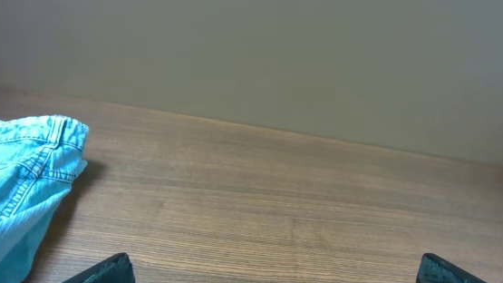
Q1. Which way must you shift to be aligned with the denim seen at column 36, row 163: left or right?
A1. left

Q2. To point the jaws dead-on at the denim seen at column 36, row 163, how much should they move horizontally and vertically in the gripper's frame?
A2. left by 24.9 cm, down by 5.9 cm

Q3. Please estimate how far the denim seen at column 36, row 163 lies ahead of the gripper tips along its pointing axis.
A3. 19.8 cm

